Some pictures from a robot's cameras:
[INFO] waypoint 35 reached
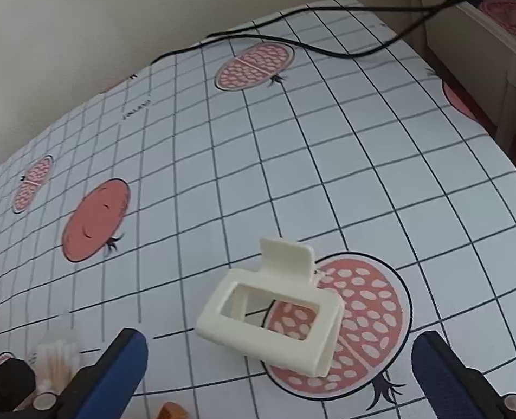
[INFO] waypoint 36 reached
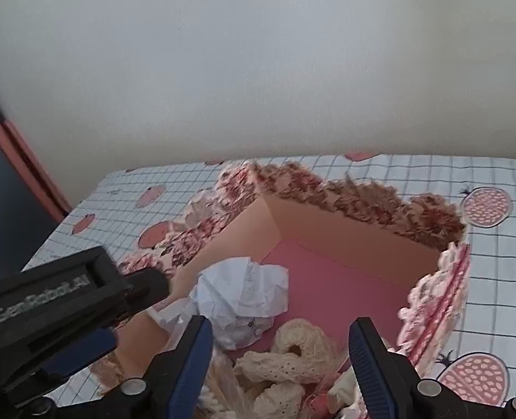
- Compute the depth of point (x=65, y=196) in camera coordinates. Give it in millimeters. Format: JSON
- {"estimate_mm": 1493}
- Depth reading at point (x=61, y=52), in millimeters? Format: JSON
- {"estimate_mm": 749}
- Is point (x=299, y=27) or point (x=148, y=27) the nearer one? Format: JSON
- {"estimate": "point (x=299, y=27)"}
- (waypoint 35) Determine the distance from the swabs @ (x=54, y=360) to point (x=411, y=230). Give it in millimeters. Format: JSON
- {"estimate_mm": 210}
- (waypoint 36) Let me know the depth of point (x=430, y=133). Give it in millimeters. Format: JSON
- {"estimate_mm": 451}
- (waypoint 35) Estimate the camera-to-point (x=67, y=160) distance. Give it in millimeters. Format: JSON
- {"estimate_mm": 292}
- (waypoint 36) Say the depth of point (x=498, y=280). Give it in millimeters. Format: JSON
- {"estimate_mm": 248}
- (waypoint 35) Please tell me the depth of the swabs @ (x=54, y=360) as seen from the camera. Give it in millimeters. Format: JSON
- {"estimate_mm": 155}
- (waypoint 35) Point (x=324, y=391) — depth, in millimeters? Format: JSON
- {"estimate_mm": 123}
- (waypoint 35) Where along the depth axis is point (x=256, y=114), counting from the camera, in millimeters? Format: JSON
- {"estimate_mm": 227}
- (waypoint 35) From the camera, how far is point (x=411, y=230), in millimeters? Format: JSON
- {"estimate_mm": 149}
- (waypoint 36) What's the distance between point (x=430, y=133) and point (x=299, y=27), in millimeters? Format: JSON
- {"estimate_mm": 254}
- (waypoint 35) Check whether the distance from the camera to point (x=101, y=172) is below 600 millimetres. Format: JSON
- {"estimate": true}
